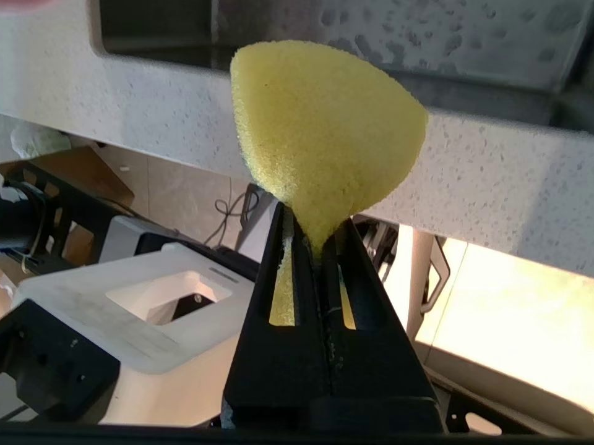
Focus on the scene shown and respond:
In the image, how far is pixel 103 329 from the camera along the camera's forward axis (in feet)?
0.886

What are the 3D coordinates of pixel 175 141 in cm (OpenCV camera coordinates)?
(-13.3, -8.8, 43.0)

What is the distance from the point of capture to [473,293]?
4.073 ft

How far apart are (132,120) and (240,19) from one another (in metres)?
0.240

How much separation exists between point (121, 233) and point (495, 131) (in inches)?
17.41

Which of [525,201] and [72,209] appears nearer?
[525,201]

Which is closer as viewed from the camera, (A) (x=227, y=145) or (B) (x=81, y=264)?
(A) (x=227, y=145)

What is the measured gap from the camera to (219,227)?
4.943ft

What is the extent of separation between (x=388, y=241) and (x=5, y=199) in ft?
2.940

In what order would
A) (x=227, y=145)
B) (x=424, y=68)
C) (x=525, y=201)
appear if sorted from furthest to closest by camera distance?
1. (x=424, y=68)
2. (x=227, y=145)
3. (x=525, y=201)

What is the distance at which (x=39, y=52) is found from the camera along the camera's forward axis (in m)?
0.464

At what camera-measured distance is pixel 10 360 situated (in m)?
0.261

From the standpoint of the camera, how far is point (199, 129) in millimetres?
412

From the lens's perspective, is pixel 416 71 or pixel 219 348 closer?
pixel 219 348

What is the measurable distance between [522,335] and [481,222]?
1.075 m

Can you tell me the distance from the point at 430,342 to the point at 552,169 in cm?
114.3

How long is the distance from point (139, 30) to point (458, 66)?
39.1 centimetres

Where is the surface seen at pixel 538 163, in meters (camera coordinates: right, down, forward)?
(0.177, -0.043, 0.305)

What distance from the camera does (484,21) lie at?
461 millimetres

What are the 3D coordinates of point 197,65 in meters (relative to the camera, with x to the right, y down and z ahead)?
(-0.105, -0.165, 0.413)

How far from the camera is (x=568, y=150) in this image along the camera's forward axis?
29.5 cm

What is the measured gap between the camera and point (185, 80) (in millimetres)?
399

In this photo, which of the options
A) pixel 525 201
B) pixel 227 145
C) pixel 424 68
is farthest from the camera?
pixel 424 68
